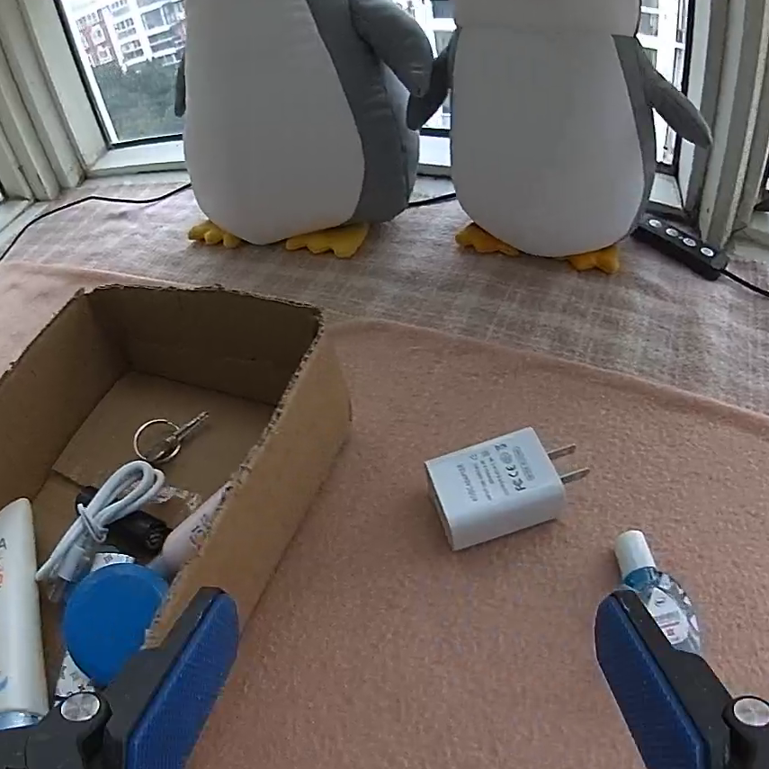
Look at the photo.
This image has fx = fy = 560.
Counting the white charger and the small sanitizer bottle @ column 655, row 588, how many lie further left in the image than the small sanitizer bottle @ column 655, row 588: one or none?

one

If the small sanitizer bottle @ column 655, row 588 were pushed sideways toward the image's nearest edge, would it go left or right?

right

